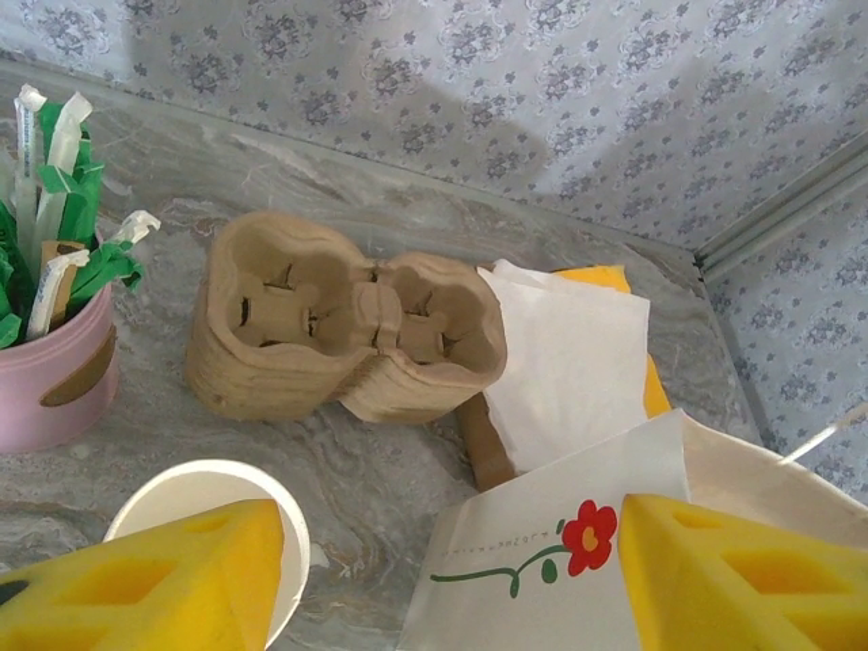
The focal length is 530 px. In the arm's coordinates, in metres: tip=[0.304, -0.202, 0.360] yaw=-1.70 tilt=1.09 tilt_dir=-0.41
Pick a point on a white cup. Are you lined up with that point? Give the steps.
White cup: at (197, 487)
Where the gripper would land if it went straight down: (209, 628)
Error right in the image: about -0.034 m
Error up in the image: about 0.053 m
Image right, in the arm's axes = (cos(yaw), sin(yaw)) = (cos(-1.70), sin(-1.70)) = (-0.129, -0.992)
Image up, in the arm's axes = (-sin(yaw), cos(yaw)) = (0.992, -0.129)
Move = error right * image right + error up * image up = -0.034 * (-0.129, -0.992) + 0.053 * (0.992, -0.129) = (0.057, 0.027) m
New position = tip + move = (0.304, -0.202) + (0.057, 0.027) = (0.361, -0.175) m
Length of the move = sqrt(0.057^2 + 0.027^2) = 0.063 m
Lined up (within 0.02 m)? 0.063 >= 0.02, so no
